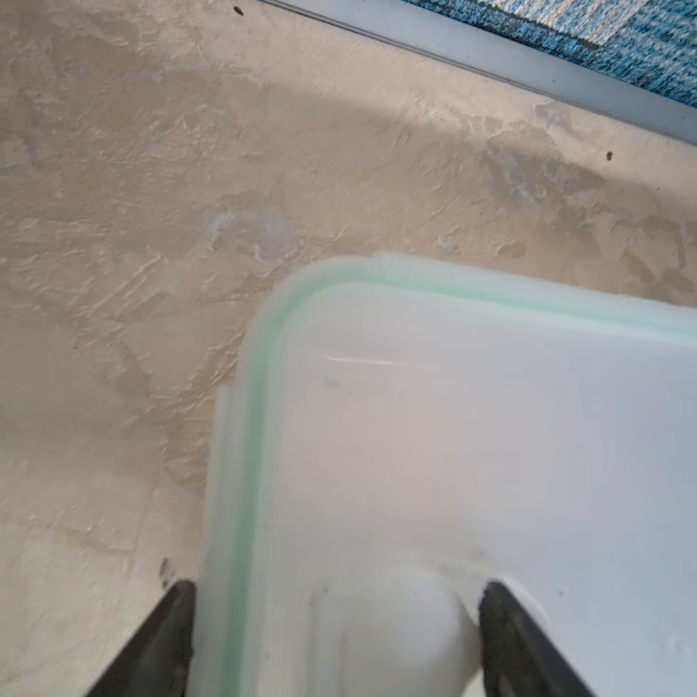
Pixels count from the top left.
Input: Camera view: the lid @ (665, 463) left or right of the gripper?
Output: Right.
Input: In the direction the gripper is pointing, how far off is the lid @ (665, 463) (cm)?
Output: ~4 centimetres.
